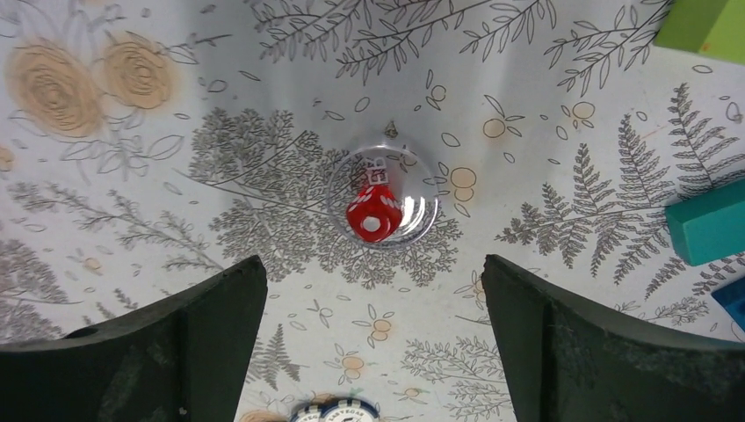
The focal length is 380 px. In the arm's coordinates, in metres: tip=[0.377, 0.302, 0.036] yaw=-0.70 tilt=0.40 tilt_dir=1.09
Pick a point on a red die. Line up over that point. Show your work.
Red die: at (373, 210)
Where the gripper would land: (376, 248)
Offset right in the image ≈ -0.001 m
Offset up in the image ≈ 0.017 m
Image right, in the arm's axes = (cos(yaw), sin(yaw)) = (cos(-0.70), sin(-0.70)) = (0.765, -0.644)
Image up, in the arm's axes = (-sin(yaw), cos(yaw)) = (0.644, 0.765)
Move = offset right · image right + offset up · image up = -0.001 · (0.765, -0.644) + 0.017 · (0.644, 0.765) = (0.010, 0.014) m
New position = tip + move = (0.377, 0.302) + (0.010, 0.014) = (0.387, 0.316) m
Distance to move = √(0.010² + 0.014²) = 0.017 m
Lined up before the move (within 0.02 m)? 0.017 < 0.02, so yes
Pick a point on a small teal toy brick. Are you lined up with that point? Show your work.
Small teal toy brick: at (707, 217)
Where the gripper would land: (376, 248)
Offset right in the image ≈ 0.130 m
Offset up in the image ≈ 0.014 m
Image right, in the arm's axes = (cos(yaw), sin(yaw)) = (cos(-0.70), sin(-0.70)) = (0.765, -0.644)
Image up, in the arm's axes = (-sin(yaw), cos(yaw)) = (0.644, 0.765)
Move = offset right · image right + offset up · image up = 0.130 · (0.765, -0.644) + 0.014 · (0.644, 0.765) = (0.108, -0.073) m
New position = tip + move = (0.377, 0.302) + (0.108, -0.073) = (0.485, 0.229) m
Distance to move = √(0.108² + (-0.073)²) = 0.130 m
Lined up (within 0.02 m)? 0.130 ≥ 0.02, so no
